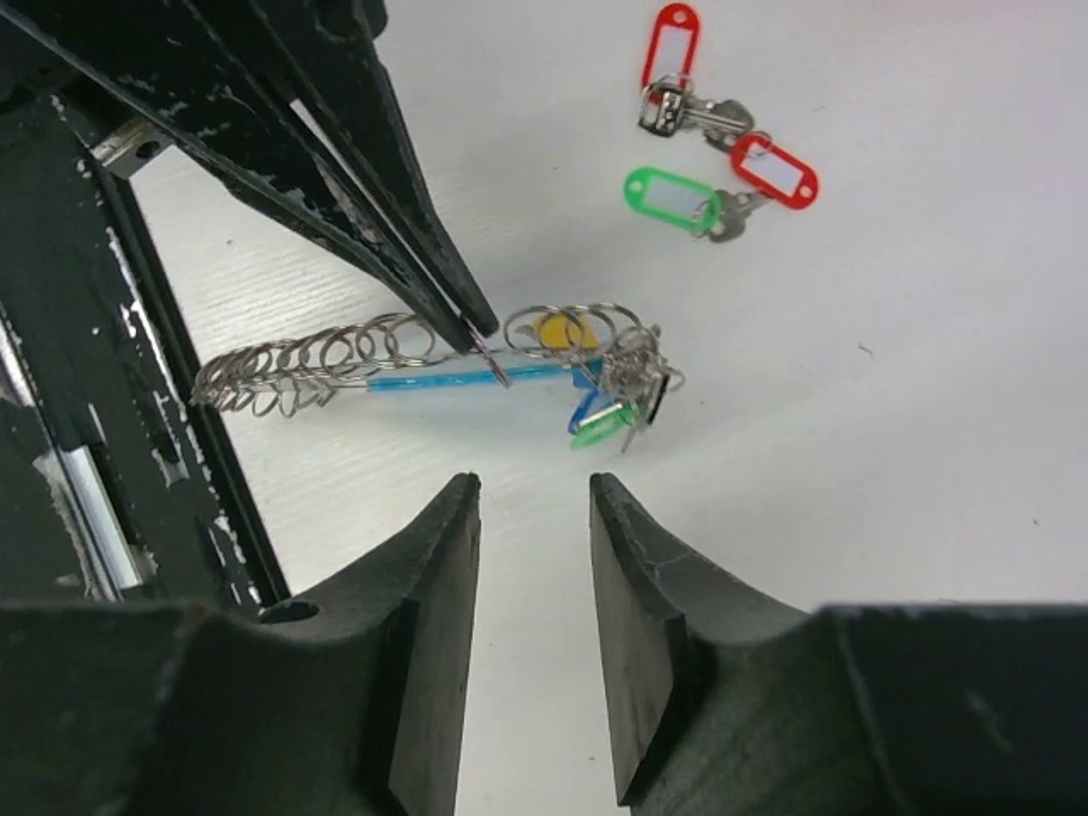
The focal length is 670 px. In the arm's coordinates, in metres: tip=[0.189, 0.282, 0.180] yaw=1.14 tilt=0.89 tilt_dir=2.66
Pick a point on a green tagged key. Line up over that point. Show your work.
Green tagged key: at (674, 199)
Going straight down, the gripper lands at: (517, 446)
Gap right in the picture ≈ 0.076 m
Gap up in the picture ≈ 0.119 m
Picture right, in the arm's axes = (cos(yaw), sin(yaw)) = (cos(1.14), sin(1.14)) = (0.418, 0.909)
Picture up, in the arm's axes = (-sin(yaw), cos(yaw)) = (-0.909, 0.418)
Move = gap right · picture right + gap up · picture up = 0.076 · (0.418, 0.909) + 0.119 · (-0.909, 0.418) = (-0.076, 0.119) m
Target = tip + move = (0.189, 0.282) + (-0.076, 0.119) = (0.113, 0.401) m
Distance to move = √((-0.076)² + 0.119²) = 0.141 m
Lined up before the move (within 0.02 m)? 0.141 ≥ 0.02, so no
